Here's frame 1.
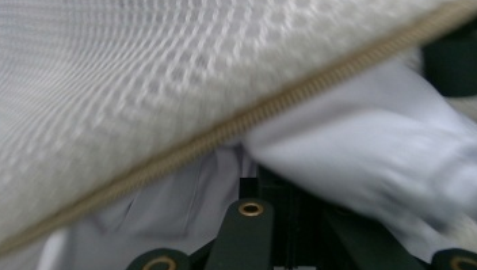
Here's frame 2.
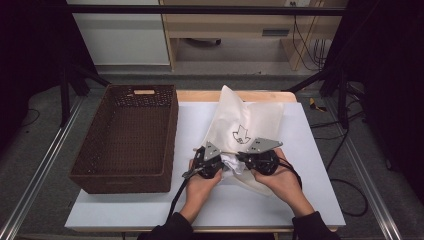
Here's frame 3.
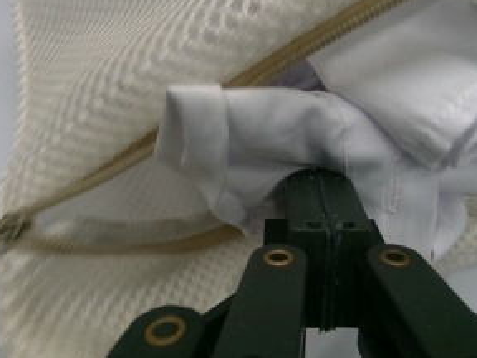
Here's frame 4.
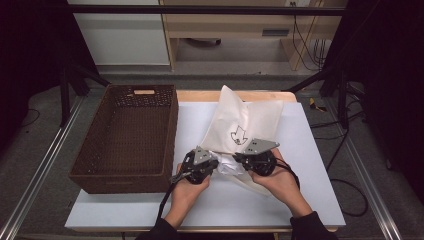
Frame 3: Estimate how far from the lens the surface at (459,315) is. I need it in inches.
Roughly 2.0 inches from the viewpoint.

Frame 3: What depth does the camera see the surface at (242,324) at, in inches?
2.1 inches, roughly.

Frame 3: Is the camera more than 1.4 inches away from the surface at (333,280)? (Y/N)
Y

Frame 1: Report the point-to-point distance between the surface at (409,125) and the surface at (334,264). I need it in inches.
The distance is about 1.4 inches.

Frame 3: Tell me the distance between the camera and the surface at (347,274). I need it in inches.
About 2.9 inches from the camera.

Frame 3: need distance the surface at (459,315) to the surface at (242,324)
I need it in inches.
1.3 inches or so.

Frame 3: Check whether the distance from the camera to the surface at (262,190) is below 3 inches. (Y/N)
N

